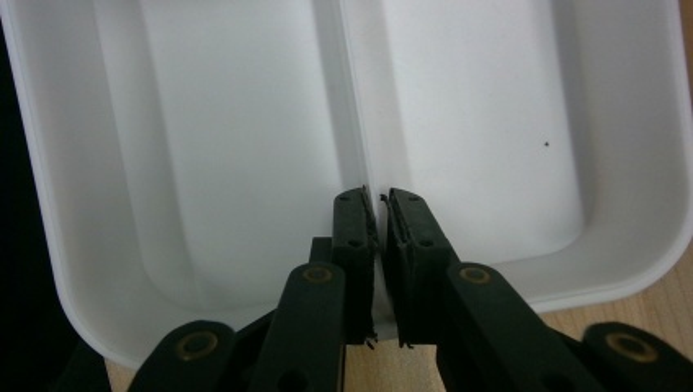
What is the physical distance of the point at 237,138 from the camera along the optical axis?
113mm

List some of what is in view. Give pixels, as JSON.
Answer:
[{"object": "tray", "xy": [51, 245]}]

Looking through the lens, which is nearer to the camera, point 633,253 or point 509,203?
point 633,253

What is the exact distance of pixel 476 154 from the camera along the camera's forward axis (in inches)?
4.51

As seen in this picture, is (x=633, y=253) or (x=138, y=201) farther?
(x=138, y=201)

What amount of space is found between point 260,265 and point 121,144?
0.194ft

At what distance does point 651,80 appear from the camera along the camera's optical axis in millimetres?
96

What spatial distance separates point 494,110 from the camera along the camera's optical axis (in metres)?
0.11

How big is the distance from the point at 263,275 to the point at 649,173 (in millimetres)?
113

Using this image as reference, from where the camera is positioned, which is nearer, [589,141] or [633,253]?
[633,253]

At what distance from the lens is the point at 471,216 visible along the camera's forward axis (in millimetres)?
114

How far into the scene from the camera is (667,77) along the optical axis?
92 mm

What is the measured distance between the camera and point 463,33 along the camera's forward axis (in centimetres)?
11.3

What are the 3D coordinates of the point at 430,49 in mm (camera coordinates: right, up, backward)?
(27, 47, -113)

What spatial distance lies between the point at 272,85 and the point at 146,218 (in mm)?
58

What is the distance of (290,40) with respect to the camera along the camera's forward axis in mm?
112

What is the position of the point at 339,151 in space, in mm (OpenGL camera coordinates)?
(-2, 14, -113)

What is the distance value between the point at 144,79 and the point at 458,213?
0.355 feet
